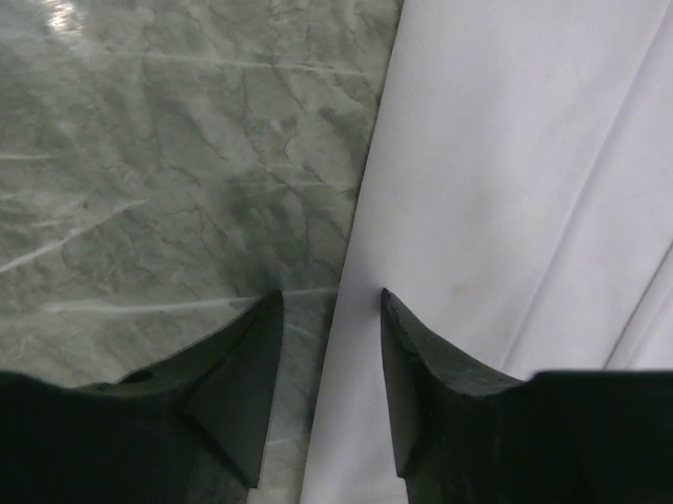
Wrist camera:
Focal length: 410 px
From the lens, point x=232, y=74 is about 12 cm away.
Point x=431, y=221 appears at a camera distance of 15 cm.
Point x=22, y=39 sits 10 cm from the camera.
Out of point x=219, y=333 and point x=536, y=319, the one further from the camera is point x=536, y=319.
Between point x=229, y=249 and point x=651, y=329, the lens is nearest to point x=229, y=249.
